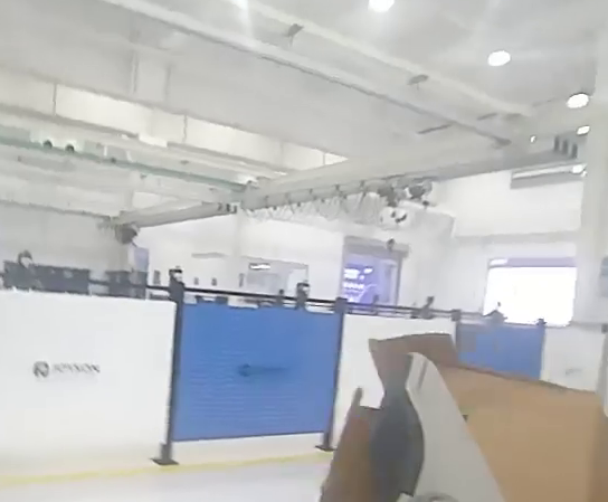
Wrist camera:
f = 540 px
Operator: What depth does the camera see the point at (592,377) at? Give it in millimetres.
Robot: 6257 millimetres.
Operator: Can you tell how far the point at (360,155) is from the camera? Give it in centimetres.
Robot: 736.3 centimetres.
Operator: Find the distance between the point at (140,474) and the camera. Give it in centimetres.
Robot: 303.1 centimetres.
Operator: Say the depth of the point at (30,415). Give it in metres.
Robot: 2.819 metres.
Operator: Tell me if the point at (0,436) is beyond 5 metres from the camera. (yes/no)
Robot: No.
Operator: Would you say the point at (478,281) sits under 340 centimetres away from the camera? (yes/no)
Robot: No.
